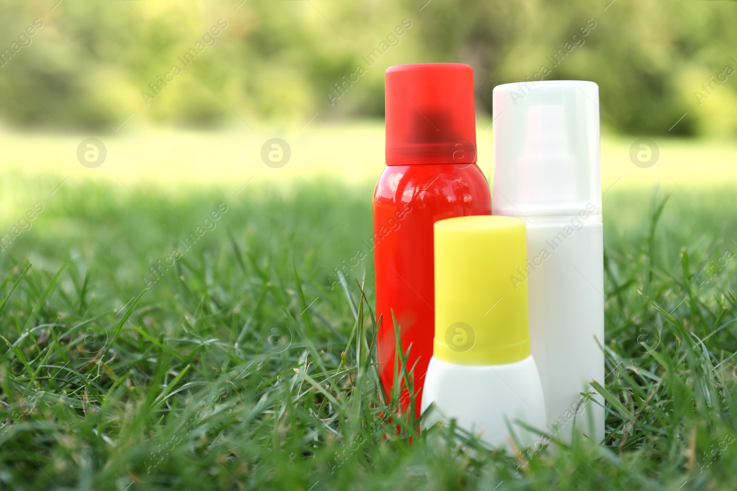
The estimated distance from the yellow cap at column 481, row 290 to the white cap at column 547, row 148 is 6.9 centimeters.
Judging by eye, the white cap at column 547, row 148 is 36.3 centimeters from the camera.
The red spray bottle at column 420, row 202 lies at roughly 36.6 centimeters from the camera.
distance from the white bottle body at column 567, row 319 to the red plastic cap at column 430, row 114 is roughly 10.5 centimeters
Measured in 3D, the distance from the white plastic bottle at column 556, row 236 to the red spray bottle at column 420, row 202 is 5.8 centimeters.
Point column 550, row 257 and point column 391, row 304 sit about 7.2 centimeters from each other.
The estimated distance from point column 533, row 253 to point column 564, row 190 is 2.9 centimeters.
The range from the camera to the red plastic cap at column 430, row 114 is 37.2 centimeters.
